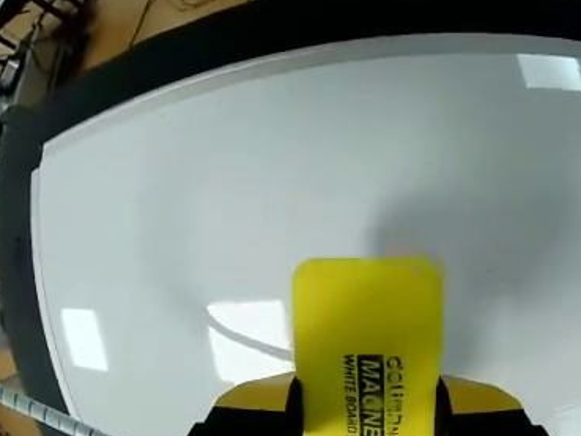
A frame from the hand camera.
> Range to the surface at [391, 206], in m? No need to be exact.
0.17 metres
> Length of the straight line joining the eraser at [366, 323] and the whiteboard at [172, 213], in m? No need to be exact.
0.16 metres
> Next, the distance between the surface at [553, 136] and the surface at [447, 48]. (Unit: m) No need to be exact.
0.09 metres
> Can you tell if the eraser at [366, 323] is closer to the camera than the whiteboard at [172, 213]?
Yes
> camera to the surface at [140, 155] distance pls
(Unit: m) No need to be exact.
0.22 metres
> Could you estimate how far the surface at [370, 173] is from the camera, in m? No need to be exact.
0.18 metres
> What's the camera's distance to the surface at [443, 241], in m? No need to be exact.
0.16 metres
